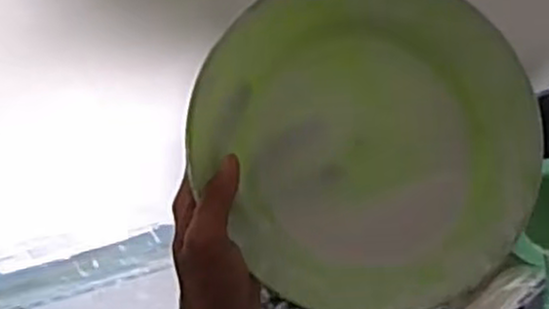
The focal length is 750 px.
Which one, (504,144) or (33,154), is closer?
(504,144)

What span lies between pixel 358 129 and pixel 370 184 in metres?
0.04

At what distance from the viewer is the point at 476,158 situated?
1.590 feet

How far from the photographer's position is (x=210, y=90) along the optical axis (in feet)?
1.54

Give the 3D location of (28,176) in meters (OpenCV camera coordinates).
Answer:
(-0.375, 0.034, 1.146)

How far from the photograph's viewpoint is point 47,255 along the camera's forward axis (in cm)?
124.0

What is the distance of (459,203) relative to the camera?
485mm

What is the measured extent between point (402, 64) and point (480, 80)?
0.165 feet

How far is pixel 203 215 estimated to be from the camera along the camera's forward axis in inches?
17.59

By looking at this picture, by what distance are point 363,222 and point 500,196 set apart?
88mm

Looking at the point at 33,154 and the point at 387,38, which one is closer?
the point at 387,38

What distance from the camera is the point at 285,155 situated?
0.49m

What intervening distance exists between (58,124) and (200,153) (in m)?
0.74

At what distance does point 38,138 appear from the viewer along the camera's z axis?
1138 millimetres

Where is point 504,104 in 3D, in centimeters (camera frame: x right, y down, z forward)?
(14.7, -3.2, 47.6)

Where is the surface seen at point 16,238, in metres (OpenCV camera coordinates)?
(-0.398, 0.129, 1.160)

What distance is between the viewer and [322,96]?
495 millimetres

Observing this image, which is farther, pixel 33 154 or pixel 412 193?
pixel 33 154

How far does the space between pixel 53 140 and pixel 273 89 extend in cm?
74.6

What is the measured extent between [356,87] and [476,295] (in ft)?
2.39

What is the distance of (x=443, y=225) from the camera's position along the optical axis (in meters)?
0.48
